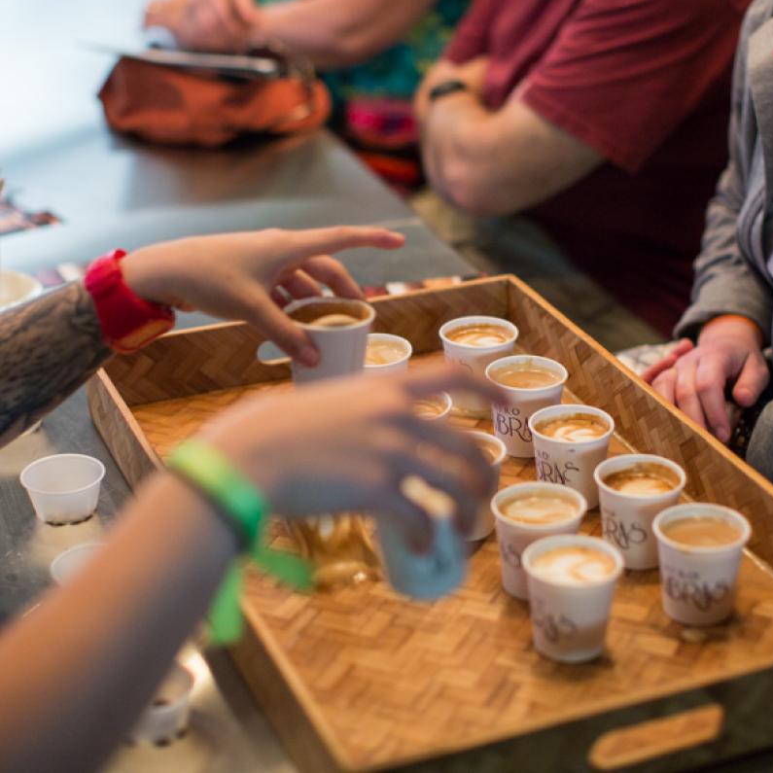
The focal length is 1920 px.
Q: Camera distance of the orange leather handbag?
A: 1903 millimetres
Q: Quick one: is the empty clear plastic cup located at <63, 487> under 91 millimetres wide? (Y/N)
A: Y
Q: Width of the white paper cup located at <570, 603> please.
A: 42 millimetres
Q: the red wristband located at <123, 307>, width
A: 28 millimetres
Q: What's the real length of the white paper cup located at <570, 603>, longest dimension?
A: 66 millimetres
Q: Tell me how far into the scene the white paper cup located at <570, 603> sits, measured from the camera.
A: 993 millimetres
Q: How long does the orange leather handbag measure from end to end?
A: 232 millimetres
